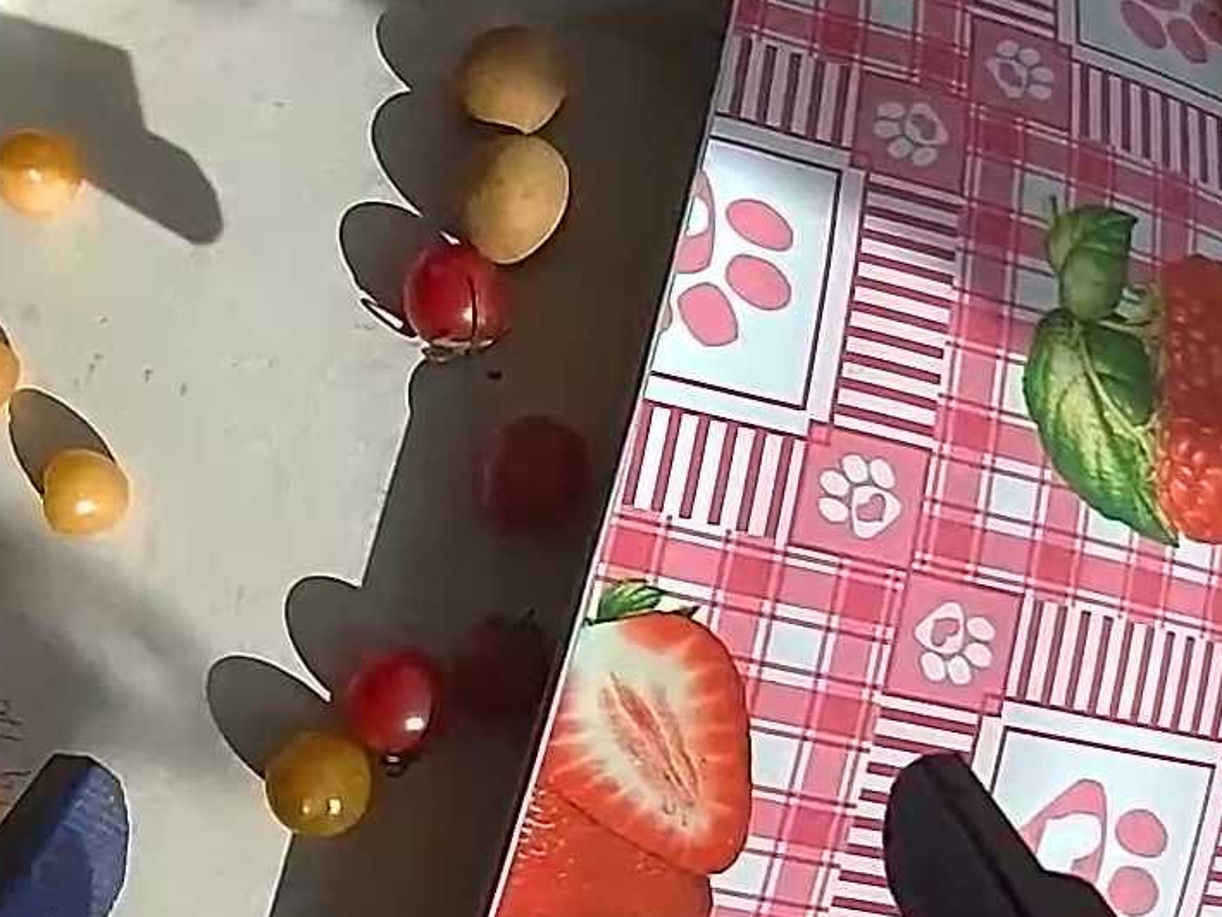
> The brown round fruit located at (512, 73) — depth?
9.0 inches
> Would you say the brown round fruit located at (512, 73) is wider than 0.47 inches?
yes
